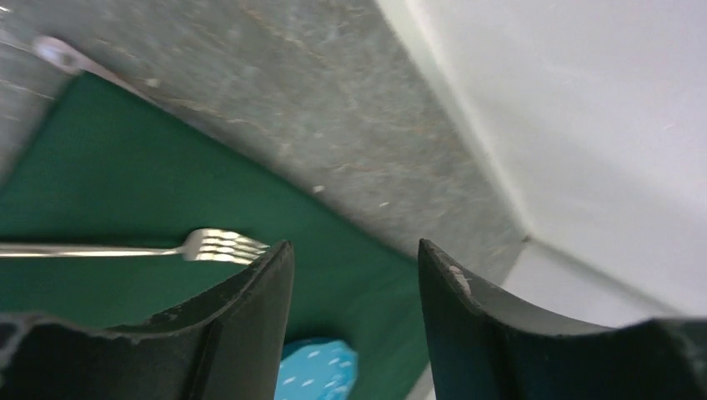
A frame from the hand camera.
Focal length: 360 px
If you were aiming the camera, would you swing it left or right to put the cloth at <123, 179> dead centre?
Left
Which side edge, right or left, could the cloth at <123, 179> reach only after the longer sideways trip?
Right
